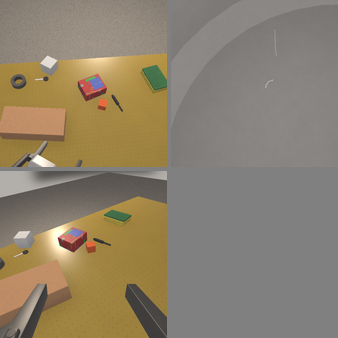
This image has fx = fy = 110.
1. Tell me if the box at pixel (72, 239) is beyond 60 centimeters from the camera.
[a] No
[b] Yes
a
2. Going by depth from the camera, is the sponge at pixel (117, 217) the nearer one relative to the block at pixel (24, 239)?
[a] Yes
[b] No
b
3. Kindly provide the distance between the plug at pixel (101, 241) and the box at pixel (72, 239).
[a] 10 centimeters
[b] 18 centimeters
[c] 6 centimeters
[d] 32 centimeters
a
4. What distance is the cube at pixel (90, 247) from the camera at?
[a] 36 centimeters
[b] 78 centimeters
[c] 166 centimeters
a
